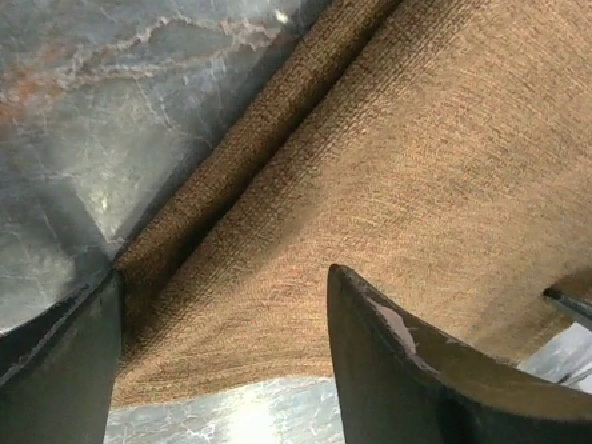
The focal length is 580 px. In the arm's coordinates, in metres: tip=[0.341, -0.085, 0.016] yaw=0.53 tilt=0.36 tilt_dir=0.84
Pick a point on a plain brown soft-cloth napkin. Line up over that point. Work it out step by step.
Plain brown soft-cloth napkin: pixel (519, 108)
Going straight down, the gripper lands at: (220, 276)
Gap right in the image ≈ 0.086 m
Gap up in the image ≈ 0.030 m
Image right, in the arm's axes = (cos(yaw), sin(yaw)) = (cos(0.53), sin(0.53)) = (0.863, 0.506)
Image up, in the arm's axes = (-sin(yaw), cos(yaw)) = (-0.506, 0.863)
Move = gap right × image right + gap up × image up = 0.086 × (0.863, 0.506) + 0.030 × (-0.506, 0.863) = (0.059, 0.069) m
Goal = tip + move = (0.341, -0.085) + (0.059, 0.069) = (0.400, -0.016) m
Distance to move = √(0.059² + 0.069²) = 0.091 m
Already lined up (within 0.02 m)? 0.091 ≥ 0.02, so no
